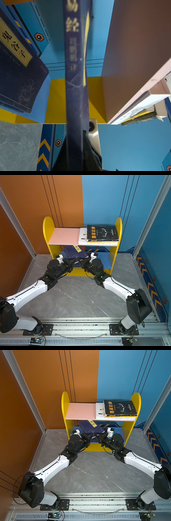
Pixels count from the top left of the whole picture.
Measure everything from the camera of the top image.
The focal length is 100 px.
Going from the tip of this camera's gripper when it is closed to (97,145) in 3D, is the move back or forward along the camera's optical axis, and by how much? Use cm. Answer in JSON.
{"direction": "forward", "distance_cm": 8.8}

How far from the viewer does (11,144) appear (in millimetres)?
374

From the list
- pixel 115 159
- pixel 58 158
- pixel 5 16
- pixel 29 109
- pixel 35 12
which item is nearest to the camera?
pixel 58 158

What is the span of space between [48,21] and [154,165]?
3.023 ft

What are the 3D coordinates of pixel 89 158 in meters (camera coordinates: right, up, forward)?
(0.002, -0.046, 0.066)

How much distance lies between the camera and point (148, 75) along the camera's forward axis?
0.116 meters

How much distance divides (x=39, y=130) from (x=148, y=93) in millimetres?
667

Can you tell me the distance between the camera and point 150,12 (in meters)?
0.107

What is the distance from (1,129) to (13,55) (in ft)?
1.007

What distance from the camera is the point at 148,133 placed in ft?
2.267

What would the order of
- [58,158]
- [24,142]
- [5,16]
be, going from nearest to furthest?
[58,158], [5,16], [24,142]

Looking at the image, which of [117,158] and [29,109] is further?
[117,158]

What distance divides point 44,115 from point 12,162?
0.760 ft

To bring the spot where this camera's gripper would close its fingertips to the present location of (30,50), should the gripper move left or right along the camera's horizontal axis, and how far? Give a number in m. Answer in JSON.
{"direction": "left", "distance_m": 0.125}

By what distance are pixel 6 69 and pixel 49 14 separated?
30.3 cm

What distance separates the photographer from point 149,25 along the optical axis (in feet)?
0.359

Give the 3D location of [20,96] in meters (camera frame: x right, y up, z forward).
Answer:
(-0.151, -0.022, 0.205)

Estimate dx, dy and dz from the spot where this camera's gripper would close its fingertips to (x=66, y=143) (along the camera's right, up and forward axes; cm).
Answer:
(0.0, 1.8, -3.8)

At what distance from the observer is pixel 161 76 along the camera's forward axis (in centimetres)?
10.9

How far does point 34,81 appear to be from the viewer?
0.803 feet

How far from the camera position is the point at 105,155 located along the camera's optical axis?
63.9 centimetres

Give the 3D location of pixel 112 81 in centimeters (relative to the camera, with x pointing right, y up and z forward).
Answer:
(7.0, 1.0, 26.3)

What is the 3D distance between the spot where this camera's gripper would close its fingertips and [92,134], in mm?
110

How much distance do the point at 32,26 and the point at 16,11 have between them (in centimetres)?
6.7

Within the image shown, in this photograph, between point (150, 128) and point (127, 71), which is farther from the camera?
point (150, 128)

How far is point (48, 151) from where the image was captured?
64.7 centimetres

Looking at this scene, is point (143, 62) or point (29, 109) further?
point (29, 109)
